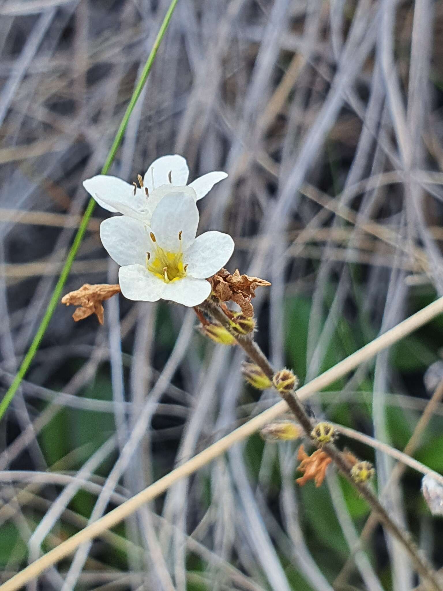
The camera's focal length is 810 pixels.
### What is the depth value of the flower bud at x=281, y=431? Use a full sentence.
The camera sees the flower bud at x=281, y=431 at a depth of 7.5 centimeters.

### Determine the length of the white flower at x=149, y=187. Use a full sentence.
The true length of the white flower at x=149, y=187, not its pixel size, is 1.2 centimeters.

